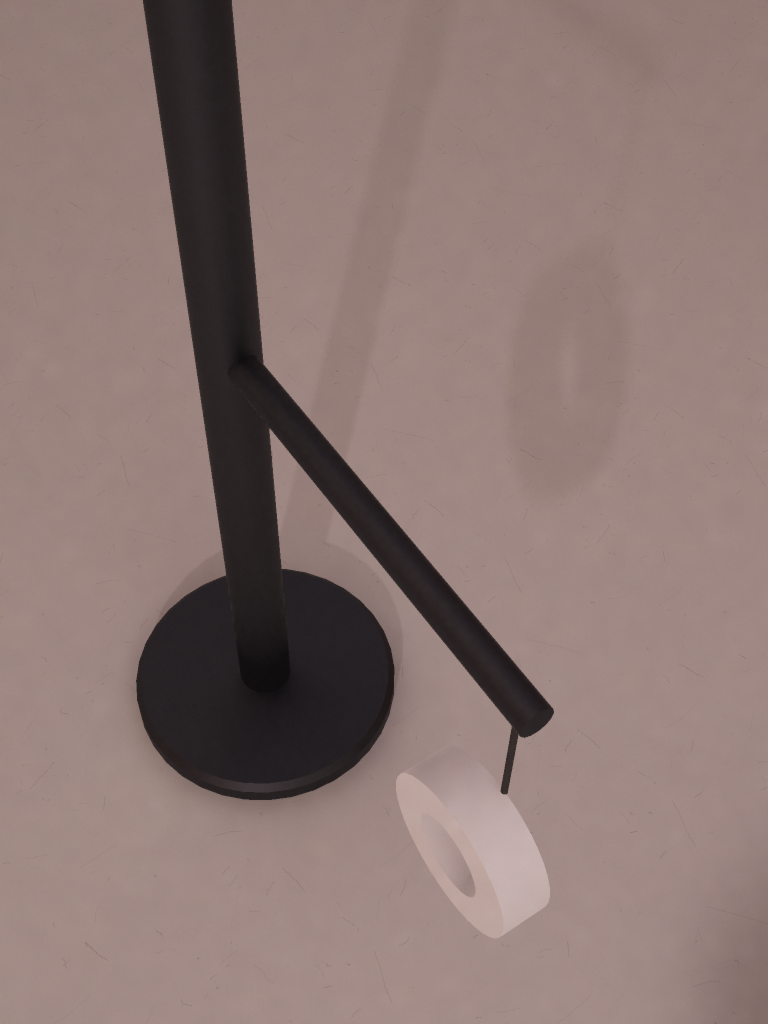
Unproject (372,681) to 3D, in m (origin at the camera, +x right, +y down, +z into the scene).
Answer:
(-0.006, 0.081, 0.654)

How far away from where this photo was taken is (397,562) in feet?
1.375

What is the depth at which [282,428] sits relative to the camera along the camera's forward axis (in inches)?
17.86

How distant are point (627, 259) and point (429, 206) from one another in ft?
0.434

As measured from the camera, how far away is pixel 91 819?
62.5cm

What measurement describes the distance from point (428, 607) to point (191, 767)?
255 millimetres

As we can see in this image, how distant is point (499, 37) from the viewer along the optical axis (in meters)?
0.997

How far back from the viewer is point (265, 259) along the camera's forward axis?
852 mm

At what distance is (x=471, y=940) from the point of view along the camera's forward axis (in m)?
0.593

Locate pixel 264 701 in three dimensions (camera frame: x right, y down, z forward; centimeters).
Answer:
(-5.7, 9.0, 64.7)

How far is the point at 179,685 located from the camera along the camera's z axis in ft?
2.139

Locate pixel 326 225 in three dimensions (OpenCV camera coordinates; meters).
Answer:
(-0.037, -0.183, 0.872)

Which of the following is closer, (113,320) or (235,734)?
(235,734)

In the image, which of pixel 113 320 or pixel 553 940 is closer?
pixel 553 940

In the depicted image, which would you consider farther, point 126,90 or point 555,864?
point 126,90

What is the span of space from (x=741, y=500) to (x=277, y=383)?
0.361 m

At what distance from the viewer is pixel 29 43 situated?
3.239 ft

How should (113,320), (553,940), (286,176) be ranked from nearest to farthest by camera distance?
(553,940) → (113,320) → (286,176)

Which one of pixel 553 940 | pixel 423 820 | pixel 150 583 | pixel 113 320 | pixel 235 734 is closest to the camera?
pixel 423 820

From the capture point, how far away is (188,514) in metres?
0.731

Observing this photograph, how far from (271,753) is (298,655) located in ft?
0.176

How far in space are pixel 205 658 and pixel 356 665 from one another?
7.3 cm

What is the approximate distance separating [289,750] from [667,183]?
481mm
